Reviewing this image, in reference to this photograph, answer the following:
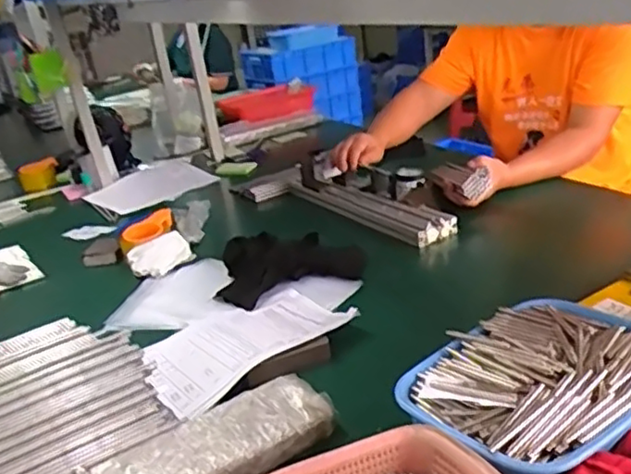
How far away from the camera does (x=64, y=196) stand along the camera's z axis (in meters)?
1.76

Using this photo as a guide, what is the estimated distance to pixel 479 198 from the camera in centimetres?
123.4

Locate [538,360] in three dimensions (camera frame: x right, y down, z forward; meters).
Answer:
(0.230, 0.127, 0.650)

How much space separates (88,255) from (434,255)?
65.9cm

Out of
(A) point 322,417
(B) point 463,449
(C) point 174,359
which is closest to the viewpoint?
(B) point 463,449

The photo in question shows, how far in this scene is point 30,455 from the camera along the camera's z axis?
0.67m

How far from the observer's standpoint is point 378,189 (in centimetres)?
132.6

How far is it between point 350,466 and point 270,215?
923 millimetres

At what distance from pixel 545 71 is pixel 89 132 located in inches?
41.81

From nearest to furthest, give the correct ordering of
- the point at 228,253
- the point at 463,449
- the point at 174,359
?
the point at 463,449
the point at 174,359
the point at 228,253

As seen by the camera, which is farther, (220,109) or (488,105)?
(220,109)

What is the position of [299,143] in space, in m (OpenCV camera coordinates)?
(-0.047, -0.274, 1.985)

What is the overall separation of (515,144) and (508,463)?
1146 mm

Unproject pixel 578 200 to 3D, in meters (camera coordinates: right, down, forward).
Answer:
(0.541, -0.072, 1.337)

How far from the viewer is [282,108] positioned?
2089mm

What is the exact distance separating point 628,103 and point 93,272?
1.16 m

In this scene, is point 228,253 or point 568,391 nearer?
point 568,391

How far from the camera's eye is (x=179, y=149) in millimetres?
1887

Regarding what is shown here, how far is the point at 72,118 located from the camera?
1.82 metres

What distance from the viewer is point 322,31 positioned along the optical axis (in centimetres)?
248.8

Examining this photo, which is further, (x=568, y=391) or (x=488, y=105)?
(x=488, y=105)

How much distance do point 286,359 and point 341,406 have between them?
5.26 inches

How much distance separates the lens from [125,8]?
1.10m
